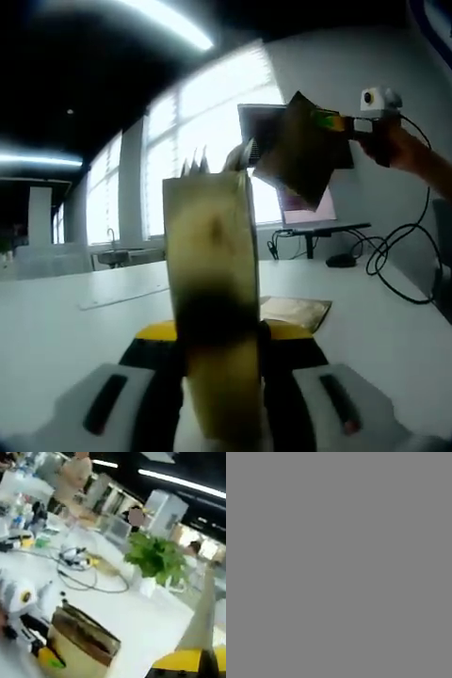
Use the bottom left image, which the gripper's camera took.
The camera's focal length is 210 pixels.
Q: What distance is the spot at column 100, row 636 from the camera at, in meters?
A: 0.31 meters
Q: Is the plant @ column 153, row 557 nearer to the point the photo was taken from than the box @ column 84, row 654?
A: No
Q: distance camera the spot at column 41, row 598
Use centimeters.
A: 60 centimeters
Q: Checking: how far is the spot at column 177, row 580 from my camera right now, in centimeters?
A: 103 centimeters
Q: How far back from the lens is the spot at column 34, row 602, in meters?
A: 0.42 meters
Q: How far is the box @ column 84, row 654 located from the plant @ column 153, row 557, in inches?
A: 29 inches
